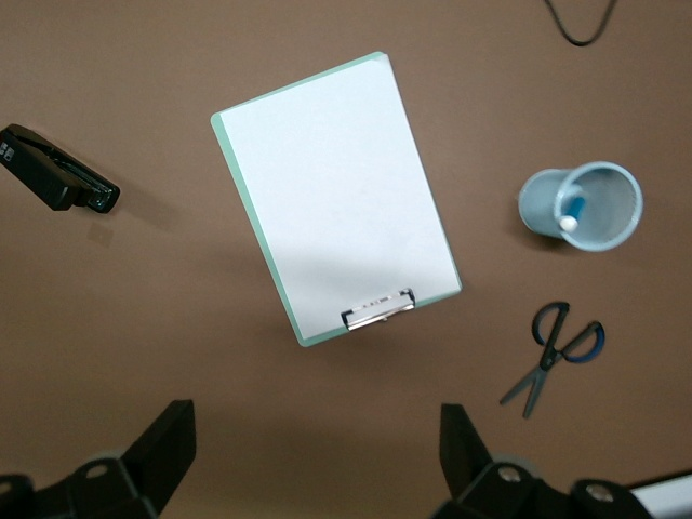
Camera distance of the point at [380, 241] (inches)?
20.6 in

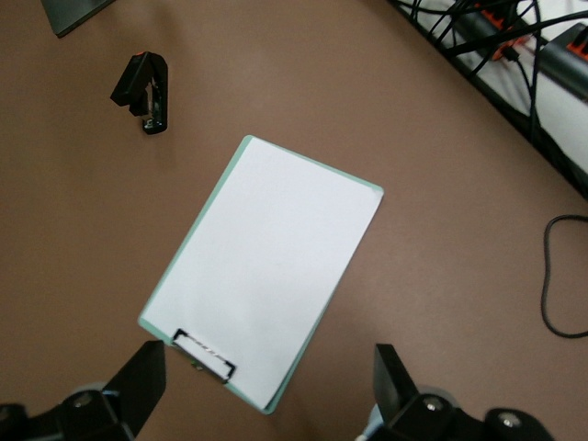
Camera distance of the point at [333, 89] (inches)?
20.3 in

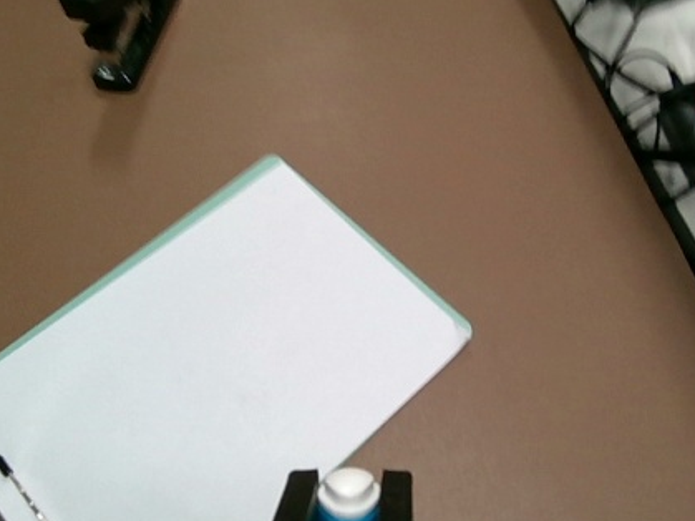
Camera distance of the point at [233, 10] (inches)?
24.4 in

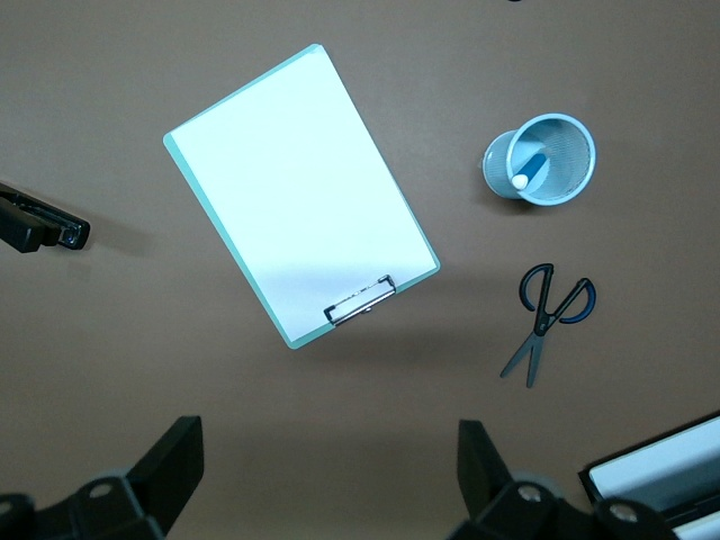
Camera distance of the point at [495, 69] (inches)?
20.0 in

